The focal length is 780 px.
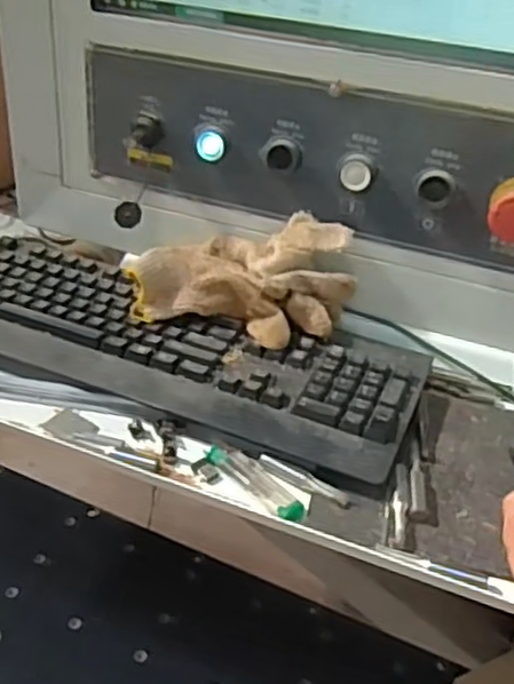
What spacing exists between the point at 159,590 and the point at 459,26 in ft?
1.812

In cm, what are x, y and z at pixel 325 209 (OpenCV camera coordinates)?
(5.8, -11.3, 68.3)

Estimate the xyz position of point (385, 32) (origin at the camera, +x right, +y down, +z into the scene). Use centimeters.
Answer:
(9.5, -23.0, 60.4)

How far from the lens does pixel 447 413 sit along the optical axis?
657mm

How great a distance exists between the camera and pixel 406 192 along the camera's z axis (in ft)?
2.143

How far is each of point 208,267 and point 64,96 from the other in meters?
0.211

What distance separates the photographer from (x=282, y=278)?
67.8 centimetres

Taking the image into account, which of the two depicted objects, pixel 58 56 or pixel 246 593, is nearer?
pixel 58 56

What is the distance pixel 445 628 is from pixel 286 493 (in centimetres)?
77.5

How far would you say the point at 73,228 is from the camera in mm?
791

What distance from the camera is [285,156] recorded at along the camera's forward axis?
65.7 cm

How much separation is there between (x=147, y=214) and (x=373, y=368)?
0.833 feet

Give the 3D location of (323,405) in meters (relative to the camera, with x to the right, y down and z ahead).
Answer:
(0.051, 0.050, 0.609)

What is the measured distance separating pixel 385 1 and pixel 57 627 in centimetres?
59.5

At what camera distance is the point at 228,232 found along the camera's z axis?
729 mm

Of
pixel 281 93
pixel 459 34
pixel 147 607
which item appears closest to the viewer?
pixel 459 34

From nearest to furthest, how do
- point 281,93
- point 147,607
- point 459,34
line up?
1. point 459,34
2. point 281,93
3. point 147,607

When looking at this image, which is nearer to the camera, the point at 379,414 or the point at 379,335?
the point at 379,414

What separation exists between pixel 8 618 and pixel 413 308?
0.471m

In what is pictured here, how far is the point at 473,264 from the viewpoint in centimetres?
66.7

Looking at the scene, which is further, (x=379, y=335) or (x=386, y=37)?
(x=379, y=335)

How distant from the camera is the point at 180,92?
676 millimetres

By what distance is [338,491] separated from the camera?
22.44 inches
